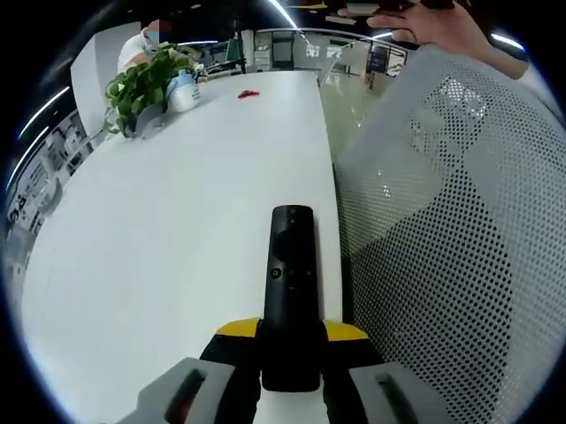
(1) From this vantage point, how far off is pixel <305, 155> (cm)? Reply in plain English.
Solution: The range from the camera to pixel <305, 155> is 25.0 cm.
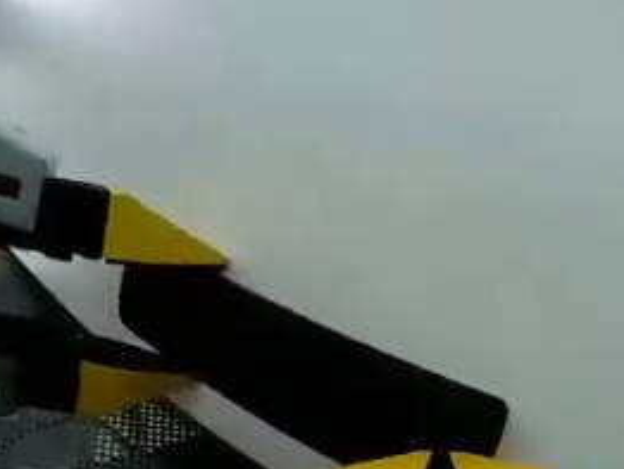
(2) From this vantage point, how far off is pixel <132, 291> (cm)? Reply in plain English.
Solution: The range from the camera to pixel <132, 291> is 18.7 cm.
